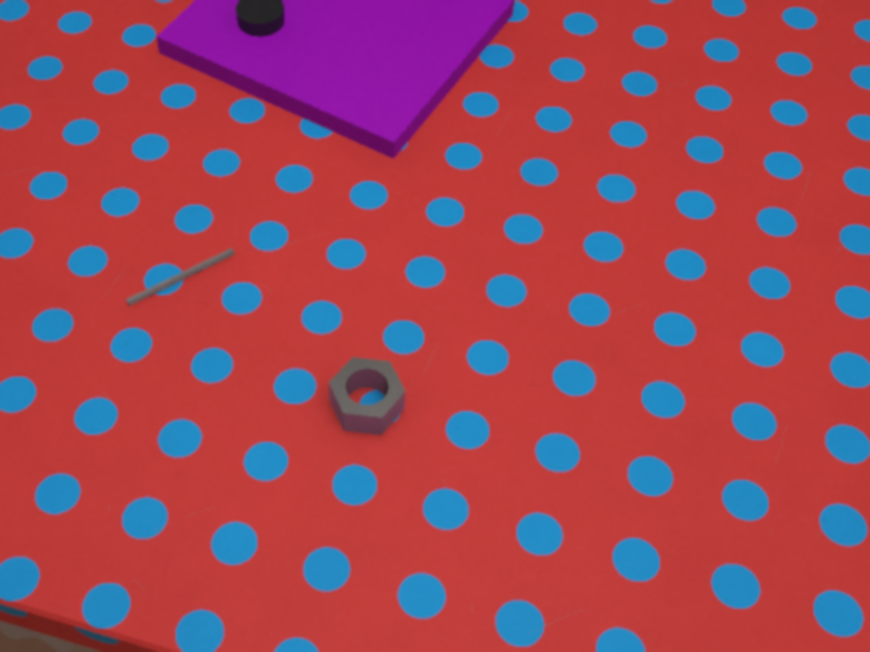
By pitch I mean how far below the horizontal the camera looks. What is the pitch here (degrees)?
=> approximately 55°
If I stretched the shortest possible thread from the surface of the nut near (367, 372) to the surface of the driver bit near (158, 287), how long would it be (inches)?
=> approximately 3.9 inches
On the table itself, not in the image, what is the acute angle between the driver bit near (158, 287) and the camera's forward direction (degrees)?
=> approximately 50°
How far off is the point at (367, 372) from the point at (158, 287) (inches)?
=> approximately 4.9 inches
